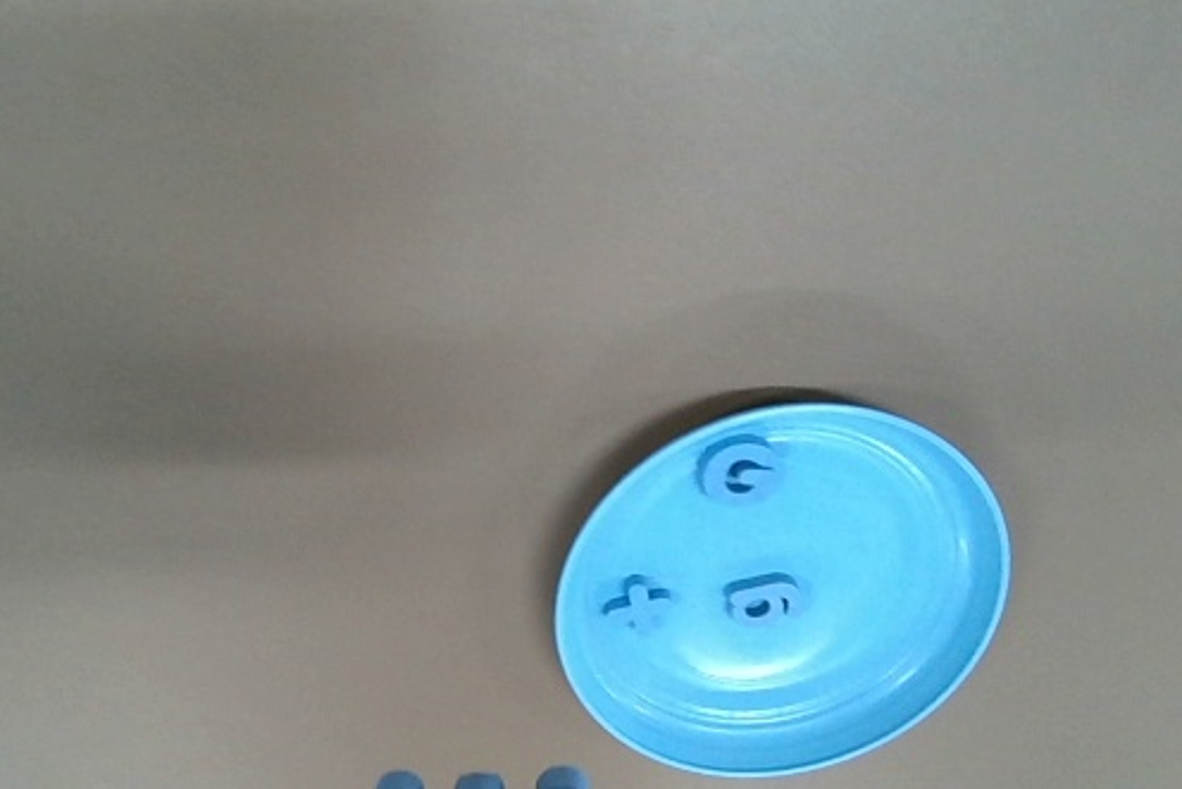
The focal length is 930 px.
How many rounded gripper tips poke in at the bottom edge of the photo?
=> Three.
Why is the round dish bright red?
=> It isn't red; it's light blue.
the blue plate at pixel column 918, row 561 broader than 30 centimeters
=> No
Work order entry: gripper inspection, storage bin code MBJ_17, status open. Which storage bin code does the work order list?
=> The work order lists storage bin code MBJ_17.
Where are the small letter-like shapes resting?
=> On the blue plate.
